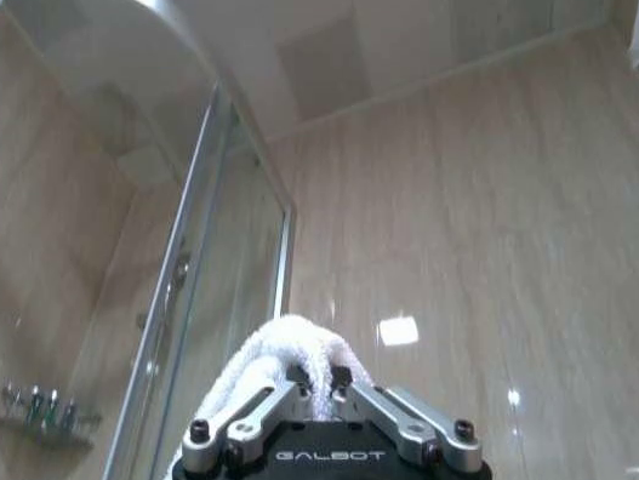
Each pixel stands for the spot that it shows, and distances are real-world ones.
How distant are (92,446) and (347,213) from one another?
1.022 m

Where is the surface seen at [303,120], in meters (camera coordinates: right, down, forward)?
(-0.067, -0.368, 1.634)

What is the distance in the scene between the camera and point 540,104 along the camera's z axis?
1297 mm

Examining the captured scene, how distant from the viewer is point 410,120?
1.462 m

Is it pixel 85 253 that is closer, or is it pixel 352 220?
pixel 352 220

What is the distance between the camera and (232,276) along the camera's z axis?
3.436 ft

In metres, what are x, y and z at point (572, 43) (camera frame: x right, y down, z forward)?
(0.840, -0.491, 1.372)

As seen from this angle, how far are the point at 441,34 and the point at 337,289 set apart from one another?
0.771 metres

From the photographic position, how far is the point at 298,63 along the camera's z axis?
4.904 feet

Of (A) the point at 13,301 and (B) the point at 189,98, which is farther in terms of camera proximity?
(B) the point at 189,98

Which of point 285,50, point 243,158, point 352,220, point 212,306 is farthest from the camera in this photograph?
point 285,50

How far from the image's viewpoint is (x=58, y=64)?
1505 millimetres

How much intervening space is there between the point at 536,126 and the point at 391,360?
2.361ft

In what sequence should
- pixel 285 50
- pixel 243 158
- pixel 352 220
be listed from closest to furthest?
pixel 243 158
pixel 352 220
pixel 285 50

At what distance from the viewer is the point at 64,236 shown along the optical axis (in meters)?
1.492

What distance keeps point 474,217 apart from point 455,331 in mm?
287

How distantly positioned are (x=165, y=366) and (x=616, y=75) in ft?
4.613

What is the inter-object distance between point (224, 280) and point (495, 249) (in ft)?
2.403

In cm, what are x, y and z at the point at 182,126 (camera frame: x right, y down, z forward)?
(-58.0, -36.0, 164.9)

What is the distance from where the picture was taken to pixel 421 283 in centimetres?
113.8

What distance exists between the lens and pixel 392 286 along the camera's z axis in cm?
116.3

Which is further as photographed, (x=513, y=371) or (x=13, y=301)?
(x=13, y=301)

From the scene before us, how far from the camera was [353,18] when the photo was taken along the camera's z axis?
1393 mm
